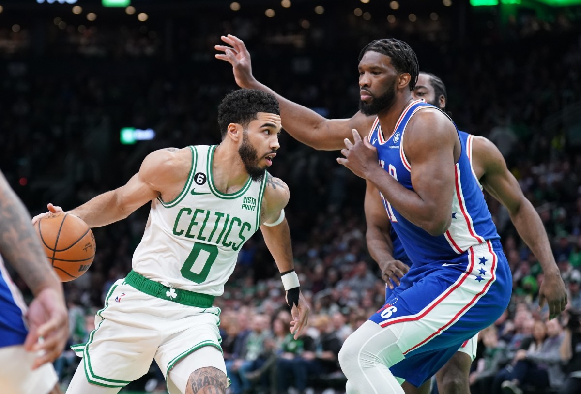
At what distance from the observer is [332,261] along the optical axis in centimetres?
1788

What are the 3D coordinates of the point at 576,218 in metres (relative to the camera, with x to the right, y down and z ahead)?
(5.43, 0.41, 14.81)

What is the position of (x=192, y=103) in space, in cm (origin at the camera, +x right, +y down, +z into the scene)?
(-329, -313, 2620)

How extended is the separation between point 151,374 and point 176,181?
35.7 ft

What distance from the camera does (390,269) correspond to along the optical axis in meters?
5.30

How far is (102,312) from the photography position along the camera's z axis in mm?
5023

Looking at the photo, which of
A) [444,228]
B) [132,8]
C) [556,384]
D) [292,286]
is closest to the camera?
[444,228]

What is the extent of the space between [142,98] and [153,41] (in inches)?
166

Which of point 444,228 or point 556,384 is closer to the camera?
point 444,228

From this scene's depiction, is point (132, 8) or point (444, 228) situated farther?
point (132, 8)

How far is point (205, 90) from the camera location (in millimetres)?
26344

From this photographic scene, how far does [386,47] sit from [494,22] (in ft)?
71.7

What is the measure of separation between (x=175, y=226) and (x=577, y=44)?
18913 mm

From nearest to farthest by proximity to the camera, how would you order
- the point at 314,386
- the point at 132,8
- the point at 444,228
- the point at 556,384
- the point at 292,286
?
the point at 444,228, the point at 292,286, the point at 556,384, the point at 314,386, the point at 132,8

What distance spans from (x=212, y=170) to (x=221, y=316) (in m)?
10.4

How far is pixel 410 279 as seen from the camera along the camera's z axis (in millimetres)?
4871

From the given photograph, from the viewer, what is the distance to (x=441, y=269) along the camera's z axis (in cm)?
466

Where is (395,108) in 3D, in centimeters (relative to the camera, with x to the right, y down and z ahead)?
(64, -54, 475)

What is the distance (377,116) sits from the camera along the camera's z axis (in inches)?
198

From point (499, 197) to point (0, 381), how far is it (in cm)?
367

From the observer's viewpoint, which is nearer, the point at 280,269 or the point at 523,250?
the point at 280,269

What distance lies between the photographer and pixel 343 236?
18984 millimetres

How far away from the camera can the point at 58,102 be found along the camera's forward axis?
2736 centimetres
